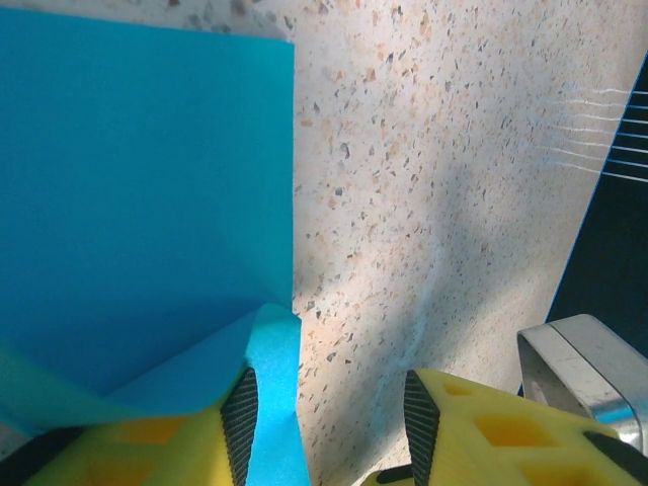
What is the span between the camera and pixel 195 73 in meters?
0.063

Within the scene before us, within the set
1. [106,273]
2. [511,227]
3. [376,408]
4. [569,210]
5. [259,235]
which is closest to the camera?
[106,273]

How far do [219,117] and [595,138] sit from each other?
0.421m

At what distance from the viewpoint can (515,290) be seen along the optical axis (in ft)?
1.026

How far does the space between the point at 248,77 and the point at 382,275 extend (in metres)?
0.083

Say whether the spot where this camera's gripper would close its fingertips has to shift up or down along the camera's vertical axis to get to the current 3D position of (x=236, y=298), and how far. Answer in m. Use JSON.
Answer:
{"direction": "up", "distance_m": 0.022}

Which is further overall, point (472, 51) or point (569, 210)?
point (569, 210)

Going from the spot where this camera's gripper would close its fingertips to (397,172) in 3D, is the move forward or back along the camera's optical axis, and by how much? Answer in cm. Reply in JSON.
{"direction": "forward", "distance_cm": 2.8}

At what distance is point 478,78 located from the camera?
0.469 feet

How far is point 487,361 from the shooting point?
316 mm

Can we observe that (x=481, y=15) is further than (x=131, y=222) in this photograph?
Yes

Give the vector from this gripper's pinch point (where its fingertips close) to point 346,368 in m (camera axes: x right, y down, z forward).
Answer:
(0.007, 0.009, 0.043)

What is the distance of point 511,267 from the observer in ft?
0.907

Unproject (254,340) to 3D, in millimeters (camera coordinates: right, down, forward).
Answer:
(-15, 21, 84)

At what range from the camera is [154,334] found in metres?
0.071

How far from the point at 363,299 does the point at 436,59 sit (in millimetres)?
78

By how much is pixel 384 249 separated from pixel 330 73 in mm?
61

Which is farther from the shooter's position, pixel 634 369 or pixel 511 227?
pixel 511 227

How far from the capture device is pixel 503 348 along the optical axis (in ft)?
1.156

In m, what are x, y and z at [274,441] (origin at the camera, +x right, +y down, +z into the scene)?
(-0.013, 0.054, 0.106)

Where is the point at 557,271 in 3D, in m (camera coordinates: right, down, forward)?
(0.276, 0.035, 0.463)

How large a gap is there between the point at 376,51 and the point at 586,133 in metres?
0.320

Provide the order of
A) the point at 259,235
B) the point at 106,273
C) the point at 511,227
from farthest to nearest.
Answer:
the point at 511,227
the point at 259,235
the point at 106,273

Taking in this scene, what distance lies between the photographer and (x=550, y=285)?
45.3 centimetres

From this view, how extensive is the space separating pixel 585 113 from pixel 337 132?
0.299 metres

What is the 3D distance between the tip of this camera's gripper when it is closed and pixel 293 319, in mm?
19

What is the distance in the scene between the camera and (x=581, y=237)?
56.5 cm
